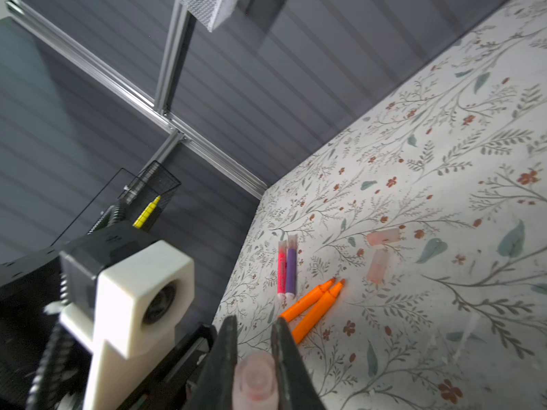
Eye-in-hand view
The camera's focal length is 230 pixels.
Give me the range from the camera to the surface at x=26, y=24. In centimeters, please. 62.2 cm
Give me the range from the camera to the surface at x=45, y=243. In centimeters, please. 51.0 cm
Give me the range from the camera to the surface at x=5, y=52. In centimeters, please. 58.0 cm
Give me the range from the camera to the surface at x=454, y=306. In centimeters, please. 21.2 cm
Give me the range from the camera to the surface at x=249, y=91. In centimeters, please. 62.8 cm
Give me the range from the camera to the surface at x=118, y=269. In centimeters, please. 7.8 cm
